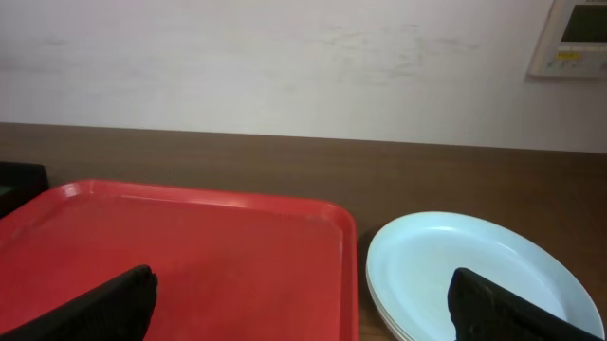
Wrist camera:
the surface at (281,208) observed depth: 15.8in
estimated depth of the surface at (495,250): 12.9in
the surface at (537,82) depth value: 20.7in
